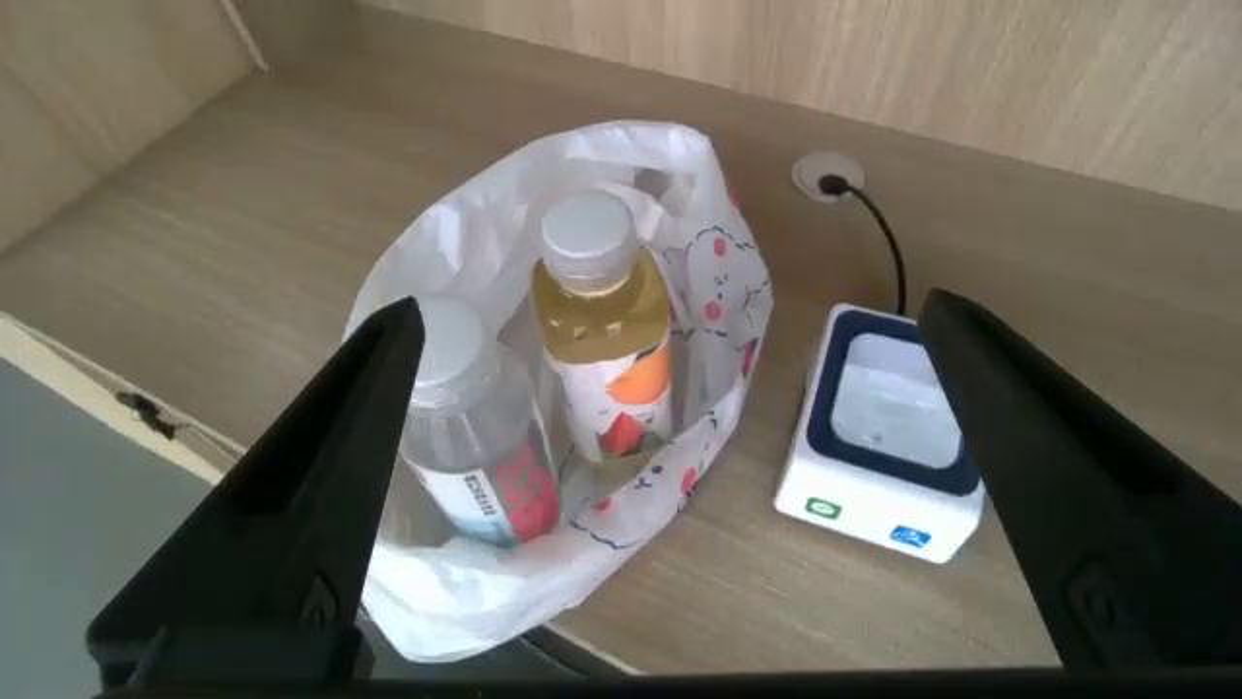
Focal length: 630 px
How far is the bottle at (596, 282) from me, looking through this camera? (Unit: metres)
0.255
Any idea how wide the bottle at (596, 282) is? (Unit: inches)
2.2
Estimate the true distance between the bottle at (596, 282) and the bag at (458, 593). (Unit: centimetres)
14.6
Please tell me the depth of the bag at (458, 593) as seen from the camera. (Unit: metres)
0.267
